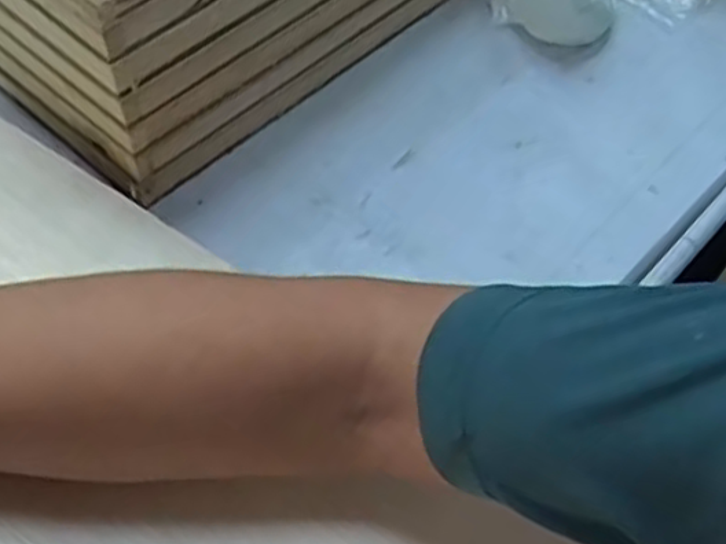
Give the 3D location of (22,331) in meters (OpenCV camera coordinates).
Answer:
(-0.111, 0.020, 0.297)

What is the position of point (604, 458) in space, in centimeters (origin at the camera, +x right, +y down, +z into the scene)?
(6.9, 5.3, 25.0)

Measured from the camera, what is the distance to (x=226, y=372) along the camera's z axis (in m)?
0.287

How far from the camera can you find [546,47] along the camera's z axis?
52.7cm

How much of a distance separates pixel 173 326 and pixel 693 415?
0.161 metres

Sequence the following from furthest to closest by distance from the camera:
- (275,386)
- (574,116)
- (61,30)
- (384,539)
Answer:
1. (574,116)
2. (61,30)
3. (384,539)
4. (275,386)

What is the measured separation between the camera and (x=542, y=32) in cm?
52.4

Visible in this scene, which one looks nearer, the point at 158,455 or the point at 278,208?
the point at 158,455

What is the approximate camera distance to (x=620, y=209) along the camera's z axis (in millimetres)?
453

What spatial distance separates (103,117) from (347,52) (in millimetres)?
149

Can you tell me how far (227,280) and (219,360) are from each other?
0.033 meters

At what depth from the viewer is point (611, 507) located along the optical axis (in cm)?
25.6

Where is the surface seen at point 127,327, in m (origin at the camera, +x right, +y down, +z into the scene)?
(-0.076, 0.018, 0.294)

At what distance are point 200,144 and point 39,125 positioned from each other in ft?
0.297

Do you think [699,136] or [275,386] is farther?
[699,136]

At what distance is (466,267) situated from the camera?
43.3 centimetres

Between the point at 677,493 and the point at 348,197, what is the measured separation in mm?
254

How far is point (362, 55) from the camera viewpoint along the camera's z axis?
0.512 meters

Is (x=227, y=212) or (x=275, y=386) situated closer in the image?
(x=275, y=386)

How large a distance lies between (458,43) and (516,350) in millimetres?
309

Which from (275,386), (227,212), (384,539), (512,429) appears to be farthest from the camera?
(227,212)

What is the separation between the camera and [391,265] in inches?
16.97

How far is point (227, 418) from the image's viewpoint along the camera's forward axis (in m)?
0.294
